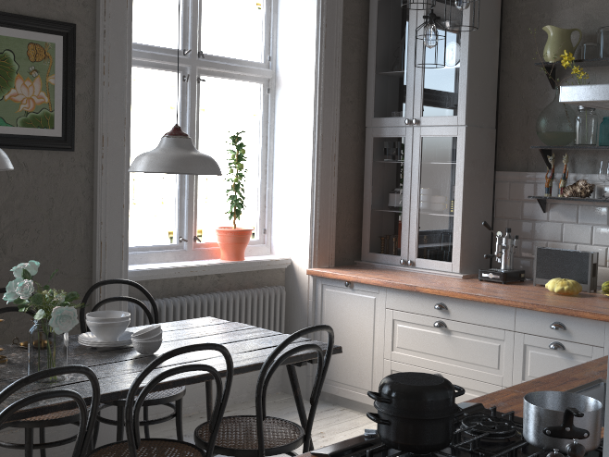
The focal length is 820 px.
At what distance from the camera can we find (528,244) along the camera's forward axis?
5044mm

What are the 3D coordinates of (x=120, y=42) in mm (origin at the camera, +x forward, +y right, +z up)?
(4170, -929, 944)

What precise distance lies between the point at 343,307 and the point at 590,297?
148 cm

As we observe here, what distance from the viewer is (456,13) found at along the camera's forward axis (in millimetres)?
4957

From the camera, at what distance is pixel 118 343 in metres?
3.34

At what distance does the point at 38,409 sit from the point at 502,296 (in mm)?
2536

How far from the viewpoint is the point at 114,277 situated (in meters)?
4.25

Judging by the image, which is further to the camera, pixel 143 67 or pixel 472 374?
pixel 143 67

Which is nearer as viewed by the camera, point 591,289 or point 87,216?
point 87,216

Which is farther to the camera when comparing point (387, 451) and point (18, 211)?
point (18, 211)

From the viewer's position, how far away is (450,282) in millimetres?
4769

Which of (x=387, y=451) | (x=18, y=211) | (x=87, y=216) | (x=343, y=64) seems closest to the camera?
(x=387, y=451)

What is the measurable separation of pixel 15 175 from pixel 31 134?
21 cm

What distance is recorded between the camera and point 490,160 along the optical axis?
514 cm

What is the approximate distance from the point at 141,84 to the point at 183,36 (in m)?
4.13

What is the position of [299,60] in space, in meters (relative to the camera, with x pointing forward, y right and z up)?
(5.29, -0.03, 1.09)

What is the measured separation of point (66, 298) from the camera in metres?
2.90

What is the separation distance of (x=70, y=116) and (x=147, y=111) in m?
5.08

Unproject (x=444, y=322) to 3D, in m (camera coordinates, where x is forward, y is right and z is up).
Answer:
(4.53, 0.78, -0.52)

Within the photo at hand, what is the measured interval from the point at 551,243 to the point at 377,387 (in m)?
1.37

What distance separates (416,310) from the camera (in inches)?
184

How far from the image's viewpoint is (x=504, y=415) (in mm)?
2062

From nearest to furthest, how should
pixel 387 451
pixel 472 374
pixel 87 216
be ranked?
pixel 387 451 → pixel 87 216 → pixel 472 374
